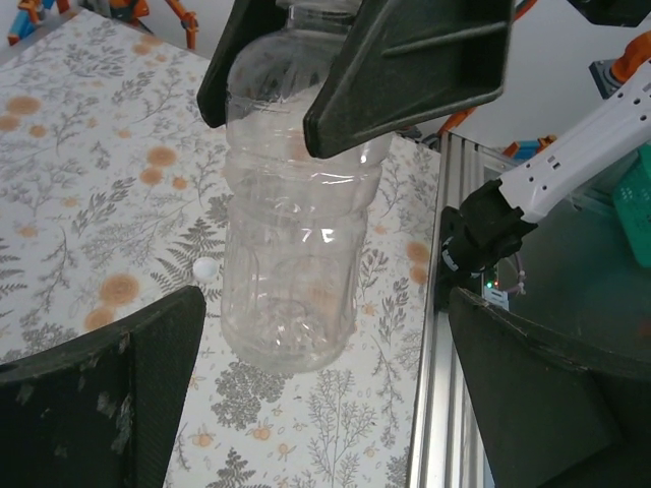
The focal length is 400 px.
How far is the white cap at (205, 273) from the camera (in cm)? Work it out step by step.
Real size ~ 3.3 cm
Endpoints: (205, 257), (205, 283)
Apparent size = 283 - 257 = 26 px
Depth = focal length * real size / apparent size = 400 * 3.3 / 26 = 50.8 cm
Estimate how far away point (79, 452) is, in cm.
7.6
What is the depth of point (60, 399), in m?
0.071
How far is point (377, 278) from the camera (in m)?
0.563
